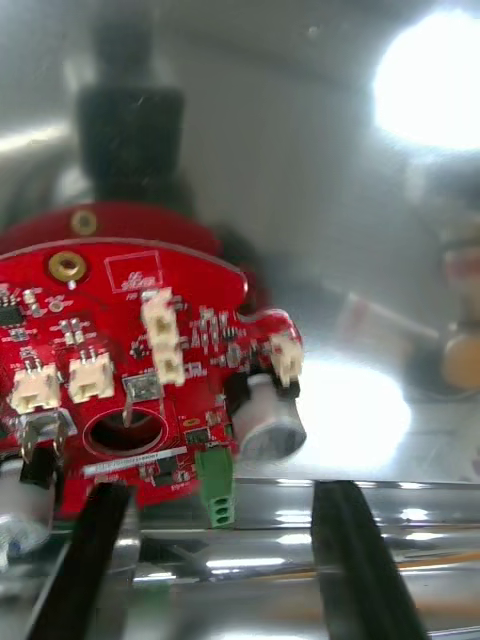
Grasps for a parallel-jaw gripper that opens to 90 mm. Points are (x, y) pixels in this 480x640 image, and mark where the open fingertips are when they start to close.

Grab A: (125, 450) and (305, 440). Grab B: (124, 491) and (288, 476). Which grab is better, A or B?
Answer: B

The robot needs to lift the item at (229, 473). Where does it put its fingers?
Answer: [[154, 477], [266, 471]]

